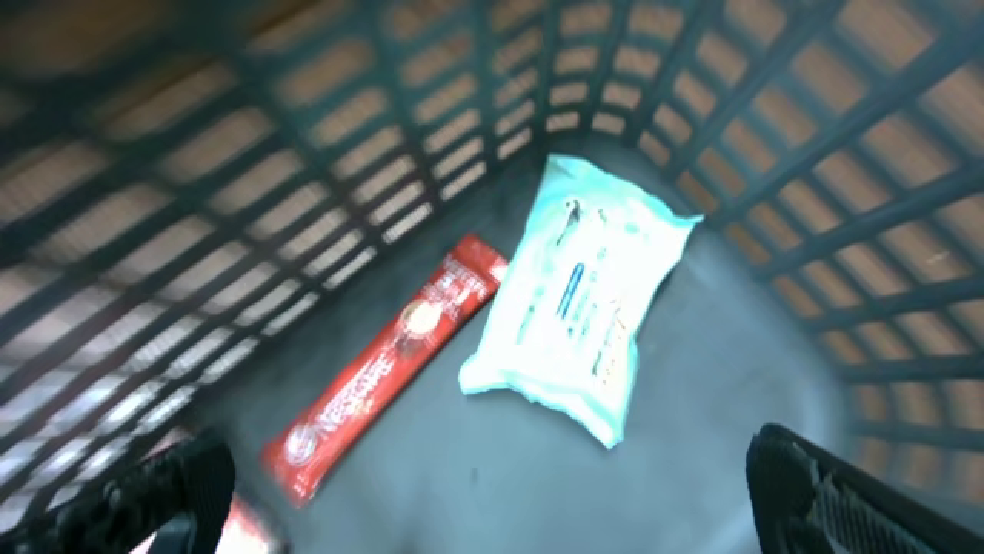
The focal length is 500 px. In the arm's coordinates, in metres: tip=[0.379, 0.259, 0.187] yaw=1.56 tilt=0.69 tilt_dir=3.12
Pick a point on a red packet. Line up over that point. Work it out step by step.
Red packet: pixel (309, 447)
Where the gripper would land: (489, 419)
Gap right in the picture ≈ -0.090 m
Gap up in the picture ≈ -0.014 m
Picture right, in the arm's axes = (cos(yaw), sin(yaw)) = (cos(1.56), sin(1.56)) = (0.011, 1.000)
Picture up, in the arm's axes = (-sin(yaw), cos(yaw)) = (-1.000, 0.011)
Move = gap right × picture right + gap up × picture up = -0.090 × (0.011, 1.000) + (-0.014) × (-1.000, 0.011) = (0.013, -0.090) m
Target = tip + move = (0.379, 0.259) + (0.013, -0.090) = (0.392, 0.169) m
Distance to move = √(0.013² + (-0.090)²) = 0.091 m
Lined up already (within 0.02 m)? 0.091 ≥ 0.02, so no
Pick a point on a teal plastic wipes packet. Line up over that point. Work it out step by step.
Teal plastic wipes packet: pixel (603, 243)
Where the gripper would land: (489, 419)
Gap right in the picture ≈ 0.057 m
Gap up in the picture ≈ 0.088 m
Picture right, in the arm's axes = (cos(yaw), sin(yaw)) = (cos(1.56), sin(1.56)) = (0.011, 1.000)
Picture up, in the arm's axes = (-sin(yaw), cos(yaw)) = (-1.000, 0.011)
Move = gap right × picture right + gap up × picture up = 0.057 × (0.011, 1.000) + 0.088 × (-1.000, 0.011) = (-0.087, 0.058) m
Target = tip + move = (0.379, 0.259) + (-0.087, 0.058) = (0.292, 0.317) m
Distance to move = √((-0.087)² + 0.058²) = 0.105 m
Lined up already (within 0.02 m)? 0.105 ≥ 0.02, so no
